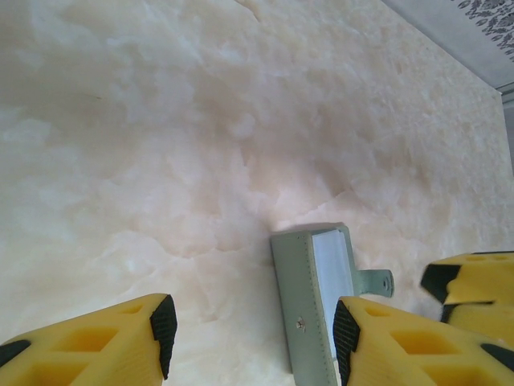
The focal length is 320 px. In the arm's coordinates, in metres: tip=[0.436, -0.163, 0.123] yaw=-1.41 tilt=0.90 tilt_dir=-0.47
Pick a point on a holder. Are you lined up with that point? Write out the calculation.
Holder: pixel (308, 297)
Going straight down, the gripper lands at: (140, 291)
Gap right in the image: about 0.097 m
Gap up in the image: about -0.006 m
Image right, in the arm's axes = (cos(yaw), sin(yaw)) = (cos(-1.41), sin(-1.41)) = (0.160, -0.987)
Image up, in the arm's axes = (-sin(yaw), cos(yaw)) = (0.987, 0.160)
Move = gap right * image right + gap up * image up = 0.097 * (0.160, -0.987) + (-0.006) * (0.987, 0.160) = (0.010, -0.097) m
New position = tip + move = (0.436, -0.163) + (0.010, -0.097) = (0.446, -0.260) m
Distance to move = sqrt(0.010^2 + (-0.097)^2) = 0.098 m
Lined up (within 0.02 m)? 0.098 >= 0.02, so no
